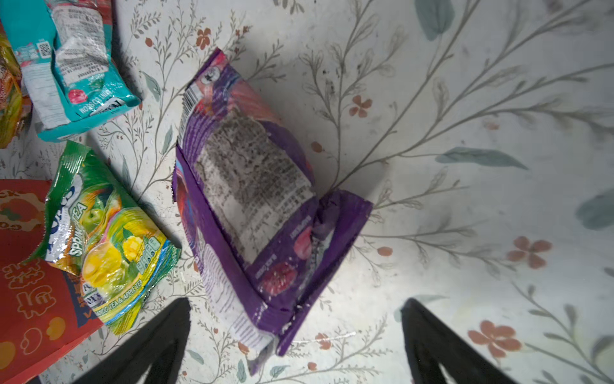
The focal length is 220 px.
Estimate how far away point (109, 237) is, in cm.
21.2
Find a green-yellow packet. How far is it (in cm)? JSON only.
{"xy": [103, 242], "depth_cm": 21.4}
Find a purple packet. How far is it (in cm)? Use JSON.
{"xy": [271, 239], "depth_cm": 9.5}
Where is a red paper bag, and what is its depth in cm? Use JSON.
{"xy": [48, 319], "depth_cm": 23.4}
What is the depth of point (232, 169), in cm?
10.6
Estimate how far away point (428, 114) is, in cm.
11.0
